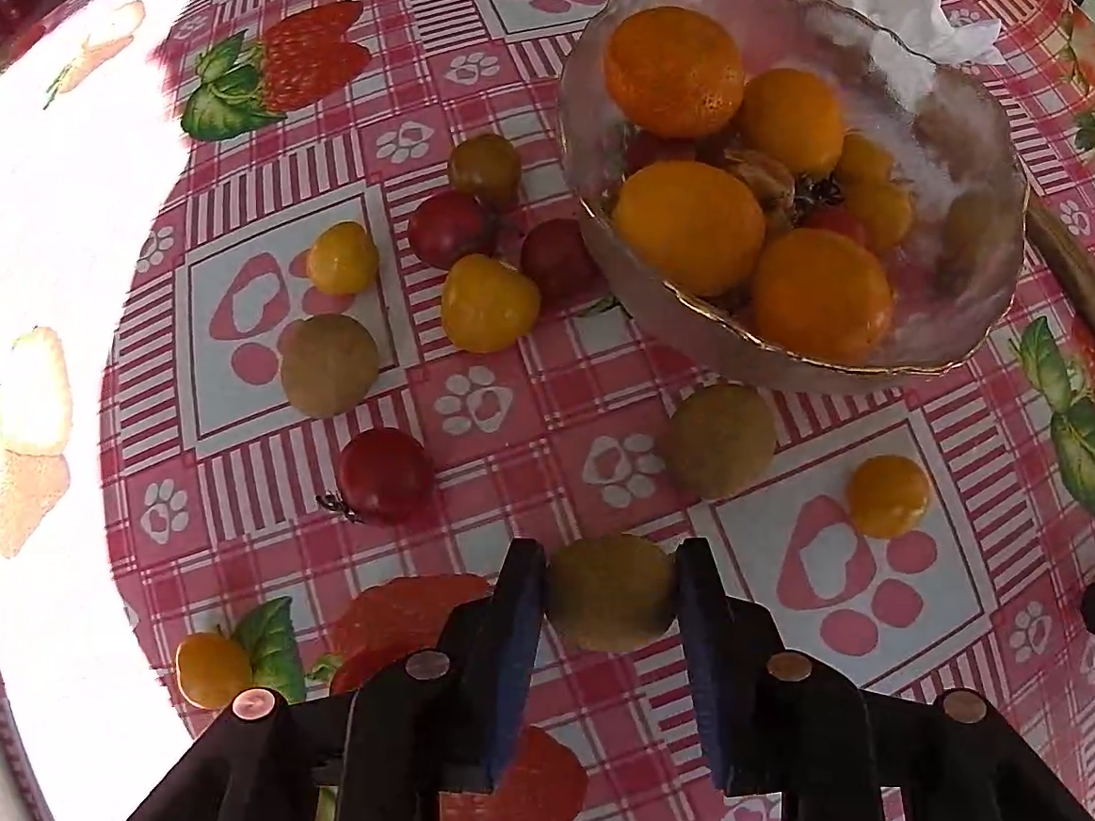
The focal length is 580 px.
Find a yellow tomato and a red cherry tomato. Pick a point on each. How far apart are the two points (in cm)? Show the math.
Yellow tomato: pixel (491, 305), depth ≈ 13.1 cm
Red cherry tomato: pixel (387, 475), depth ≈ 11.8 cm
Difference across the image ≈ 4.3 cm
Depth difference = 13.1 − 11.8 = 1.3 cm
Straight-line distance = √(difference across the image² + depth difference²) = √(4.3² + 1.3²) = 4.5 cm
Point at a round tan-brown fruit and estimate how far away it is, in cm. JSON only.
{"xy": [330, 364], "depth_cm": 12.4}
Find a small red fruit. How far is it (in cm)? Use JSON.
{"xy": [450, 224], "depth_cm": 13.9}
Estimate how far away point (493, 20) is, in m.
0.188
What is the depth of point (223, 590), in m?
0.122
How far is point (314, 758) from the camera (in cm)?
6.2
